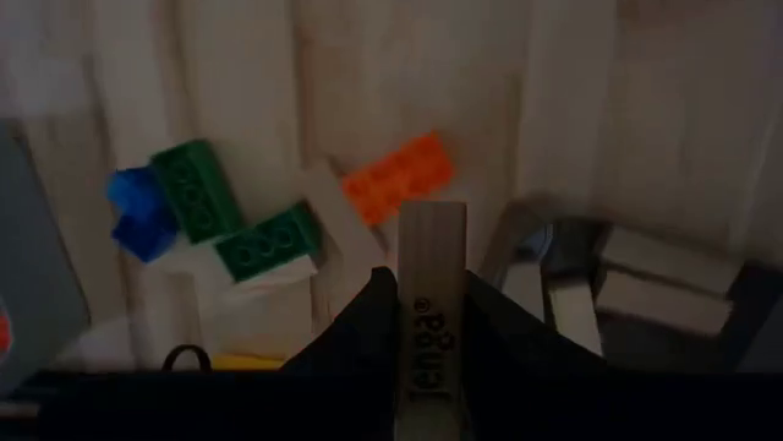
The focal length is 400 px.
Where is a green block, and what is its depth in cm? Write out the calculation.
Position in the image: (186, 167)
Opposite edges: (177, 147), (217, 235)
Apparent size = √((217 - 177)² + (235 - 147)²) = 97 px
Physical size ≈ 6.1 cm
Depth = focal length × physical size / apparent size = 400 × 6.1 / 97 = 25.2 cm
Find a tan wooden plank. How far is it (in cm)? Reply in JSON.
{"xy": [431, 268], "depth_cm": 9.2}
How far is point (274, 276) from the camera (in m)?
0.261
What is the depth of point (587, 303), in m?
0.237
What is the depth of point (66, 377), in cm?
33.9
